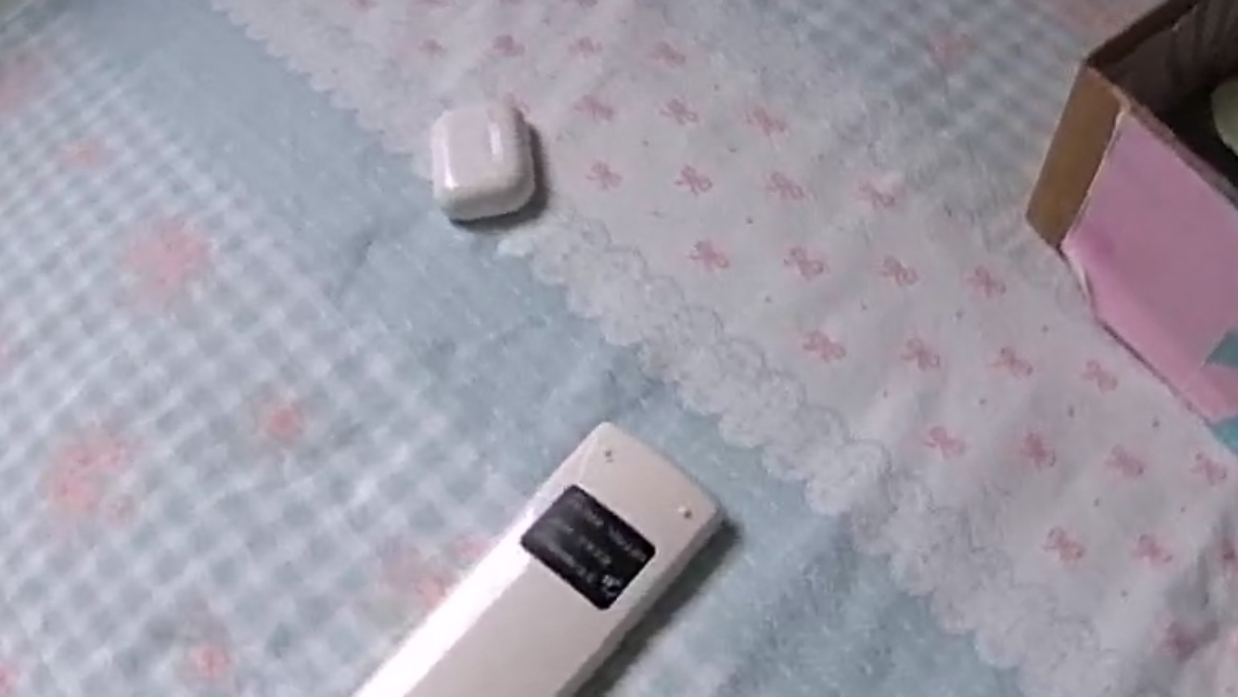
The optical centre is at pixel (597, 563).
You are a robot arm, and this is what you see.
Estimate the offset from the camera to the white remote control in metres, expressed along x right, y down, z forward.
-0.026, 0.053, 0.334

